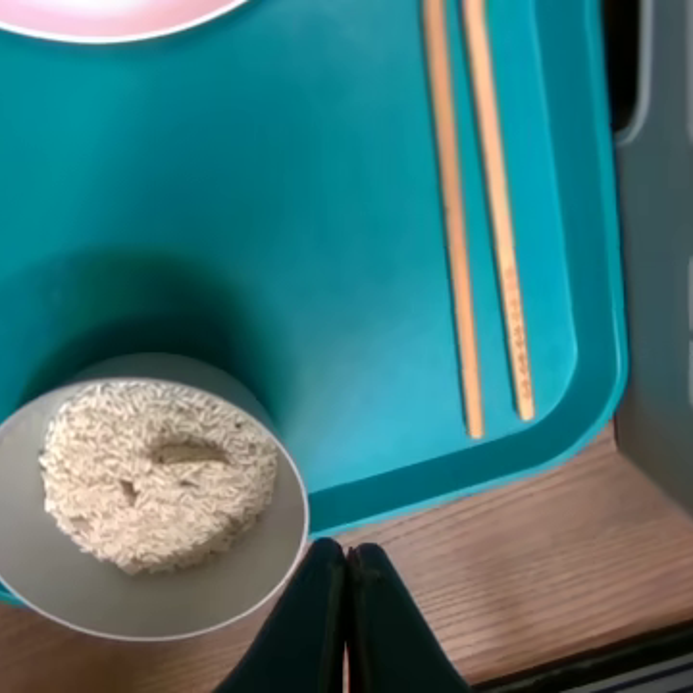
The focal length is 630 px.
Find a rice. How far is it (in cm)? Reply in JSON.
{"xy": [160, 459], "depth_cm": 25.0}
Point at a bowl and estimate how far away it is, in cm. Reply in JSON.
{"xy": [178, 605], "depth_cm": 26.0}
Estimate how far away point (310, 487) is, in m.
0.29
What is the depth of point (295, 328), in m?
0.25
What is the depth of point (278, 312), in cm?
24.9
